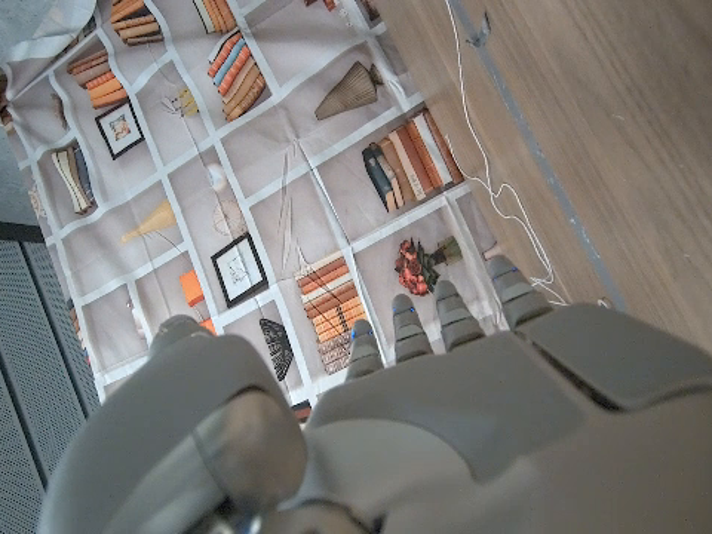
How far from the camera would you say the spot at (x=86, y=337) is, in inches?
Estimated at 28.4 in.
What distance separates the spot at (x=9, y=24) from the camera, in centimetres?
81.2 cm.
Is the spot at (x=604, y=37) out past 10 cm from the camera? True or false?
true
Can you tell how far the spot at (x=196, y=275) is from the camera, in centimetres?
It's about 67.1 cm away.
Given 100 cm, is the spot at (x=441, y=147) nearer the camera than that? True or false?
true
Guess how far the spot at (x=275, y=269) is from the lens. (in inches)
The depth is 24.9 in.
